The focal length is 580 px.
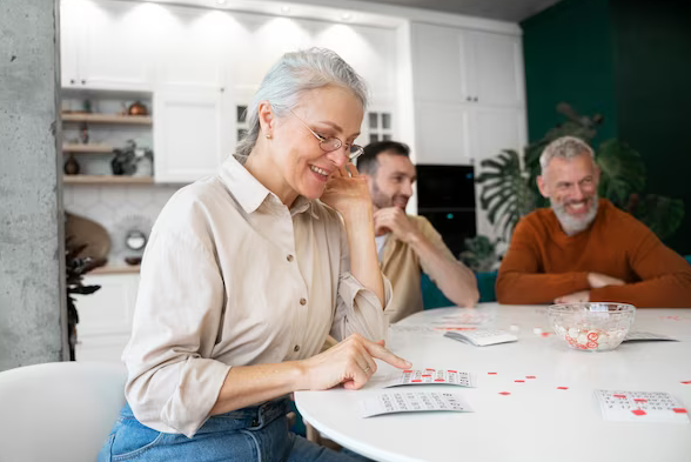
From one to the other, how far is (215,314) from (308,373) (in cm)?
20

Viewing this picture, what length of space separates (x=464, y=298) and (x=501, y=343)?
2.43 feet

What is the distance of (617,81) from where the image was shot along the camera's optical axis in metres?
5.18

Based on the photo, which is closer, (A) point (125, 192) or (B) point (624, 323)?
(B) point (624, 323)

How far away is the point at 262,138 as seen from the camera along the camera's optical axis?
128 centimetres

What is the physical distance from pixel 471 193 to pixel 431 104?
3.15ft

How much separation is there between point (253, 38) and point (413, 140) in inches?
68.9

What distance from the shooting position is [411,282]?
7.79 ft

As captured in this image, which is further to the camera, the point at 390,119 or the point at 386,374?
the point at 390,119

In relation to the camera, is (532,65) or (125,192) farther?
(532,65)

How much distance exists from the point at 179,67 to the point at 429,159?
2.46 m

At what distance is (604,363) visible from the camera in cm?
116

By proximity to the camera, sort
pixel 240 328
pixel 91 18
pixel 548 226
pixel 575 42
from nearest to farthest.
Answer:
pixel 240 328, pixel 548 226, pixel 91 18, pixel 575 42

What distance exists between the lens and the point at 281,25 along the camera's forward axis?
5.28 metres

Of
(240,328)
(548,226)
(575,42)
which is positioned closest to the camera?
(240,328)

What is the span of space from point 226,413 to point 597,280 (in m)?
1.48

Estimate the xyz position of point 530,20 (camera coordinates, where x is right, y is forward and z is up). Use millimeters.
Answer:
(1922, 6008, 2185)

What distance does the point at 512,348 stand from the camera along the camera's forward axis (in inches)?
52.7

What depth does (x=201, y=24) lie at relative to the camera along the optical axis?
16.4 ft

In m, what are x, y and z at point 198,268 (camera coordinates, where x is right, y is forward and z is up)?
(-0.26, 1.02, -0.07)

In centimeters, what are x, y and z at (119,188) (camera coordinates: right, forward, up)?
(-199, 503, 37)

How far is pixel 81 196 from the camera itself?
16.1ft

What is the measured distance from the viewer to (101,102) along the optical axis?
5.04 meters
